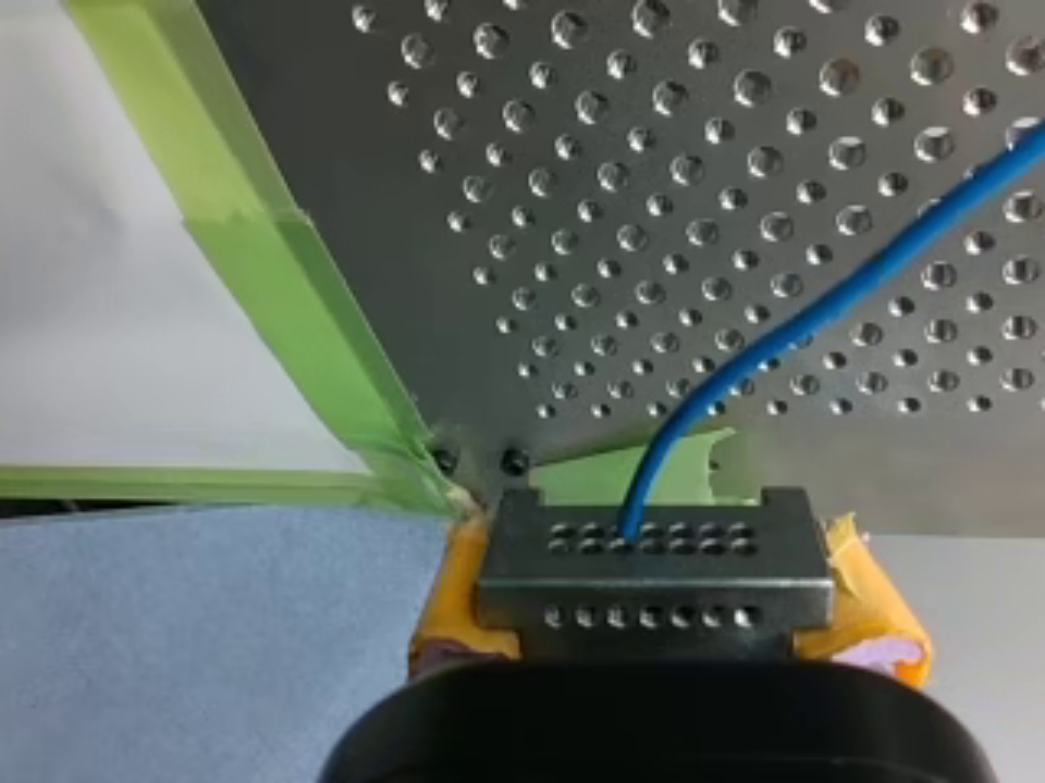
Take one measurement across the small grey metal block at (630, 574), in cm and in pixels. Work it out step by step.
True size ≈ 3.9 cm
Edges: (481, 574), (827, 574)
Size in pixels = 827 − 481 = 346 px
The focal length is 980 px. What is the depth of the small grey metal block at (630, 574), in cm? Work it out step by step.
Depth = focal length × true size / size in pixels = 980 × 3.9 / 346 = 11.0 cm
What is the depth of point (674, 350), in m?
0.311
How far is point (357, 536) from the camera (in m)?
0.454
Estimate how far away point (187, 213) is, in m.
0.309
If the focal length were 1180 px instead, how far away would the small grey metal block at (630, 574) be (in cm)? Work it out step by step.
Depth = focal length × true size / size in pixels = 1180 × 3.9 / 346 = 13.3 cm
